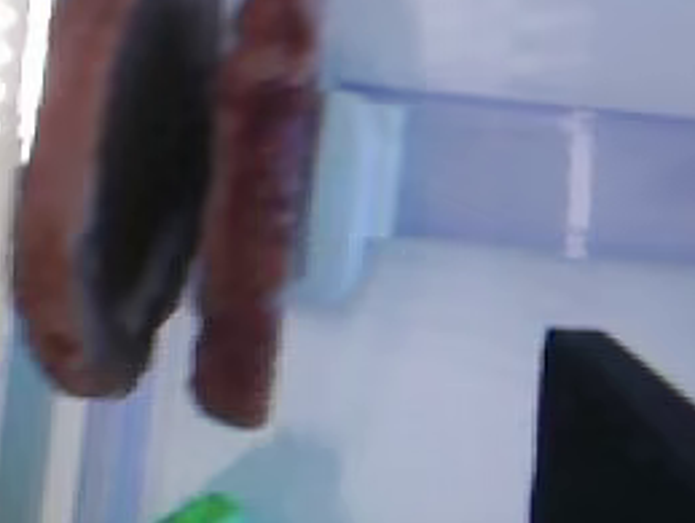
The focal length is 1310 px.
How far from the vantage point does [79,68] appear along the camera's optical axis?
0.677 feet

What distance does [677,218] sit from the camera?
0.304 meters

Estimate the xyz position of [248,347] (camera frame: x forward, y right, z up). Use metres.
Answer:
(0.218, -0.016, -0.014)

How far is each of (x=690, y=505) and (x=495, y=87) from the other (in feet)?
0.705

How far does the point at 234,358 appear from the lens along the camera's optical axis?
0.220 m

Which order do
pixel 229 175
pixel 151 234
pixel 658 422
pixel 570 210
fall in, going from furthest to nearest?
pixel 570 210 > pixel 151 234 > pixel 229 175 > pixel 658 422

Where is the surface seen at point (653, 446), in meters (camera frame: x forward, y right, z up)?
(0.098, 0.022, -0.013)

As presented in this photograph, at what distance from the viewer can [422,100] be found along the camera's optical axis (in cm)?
29.8

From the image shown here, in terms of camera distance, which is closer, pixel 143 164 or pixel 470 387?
pixel 143 164

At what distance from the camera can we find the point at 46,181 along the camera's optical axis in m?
0.209

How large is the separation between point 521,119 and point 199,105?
9.3 centimetres

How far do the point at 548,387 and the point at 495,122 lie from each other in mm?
187

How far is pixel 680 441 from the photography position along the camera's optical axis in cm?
9.9

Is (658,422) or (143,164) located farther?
(143,164)

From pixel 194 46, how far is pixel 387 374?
0.112 metres

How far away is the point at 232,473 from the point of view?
318 mm

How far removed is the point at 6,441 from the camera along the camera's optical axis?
31.6cm

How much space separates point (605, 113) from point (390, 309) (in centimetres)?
6.7

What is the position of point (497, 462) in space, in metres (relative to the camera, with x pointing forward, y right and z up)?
(0.317, 0.035, -0.047)

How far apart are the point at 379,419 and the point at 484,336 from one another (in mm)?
32

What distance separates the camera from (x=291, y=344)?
31.2cm

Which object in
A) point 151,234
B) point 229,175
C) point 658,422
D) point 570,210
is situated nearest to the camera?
point 658,422
